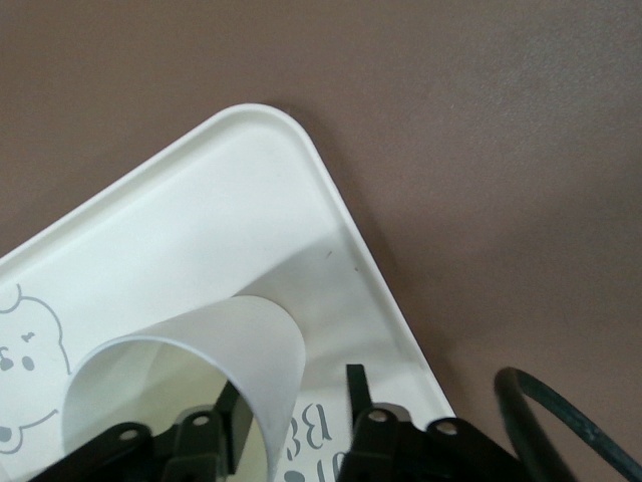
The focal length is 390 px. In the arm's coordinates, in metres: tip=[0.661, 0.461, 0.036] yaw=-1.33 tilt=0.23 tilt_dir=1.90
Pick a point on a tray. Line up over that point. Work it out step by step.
Tray: pixel (235, 211)
Going straight down, the gripper lands at: (297, 384)
Error right in the image ≈ -0.040 m
Error up in the image ≈ 0.071 m
Image right, in the arm's axes = (cos(yaw), sin(yaw)) = (cos(-1.33), sin(-1.33)) = (0.238, -0.971)
Image up, in the arm's axes = (-sin(yaw), cos(yaw)) = (0.971, 0.238)
Move = error right × image right + error up × image up = -0.040 × (0.238, -0.971) + 0.071 × (0.971, 0.238) = (0.059, 0.056) m
New position = tip + move = (0.661, 0.461) + (0.059, 0.056) = (0.720, 0.517) m
Distance to move = √(0.059² + 0.056²) = 0.081 m
Lined up before moving (within 0.02 m)? 0.081 ≥ 0.02, so no
